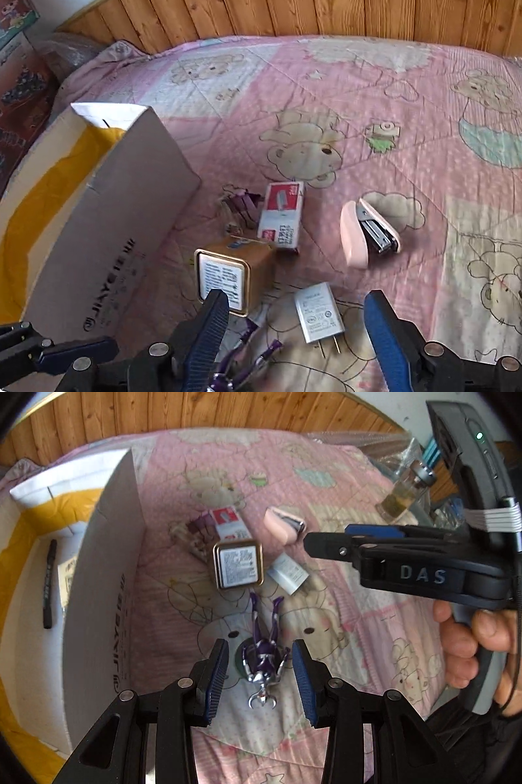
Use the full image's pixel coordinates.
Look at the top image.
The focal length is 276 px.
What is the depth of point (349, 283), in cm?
20.2
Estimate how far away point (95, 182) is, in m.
0.178
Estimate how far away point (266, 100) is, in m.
0.339
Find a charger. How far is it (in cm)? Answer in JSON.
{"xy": [319, 319], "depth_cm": 18.7}
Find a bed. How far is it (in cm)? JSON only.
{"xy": [453, 119], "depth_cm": 25.1}
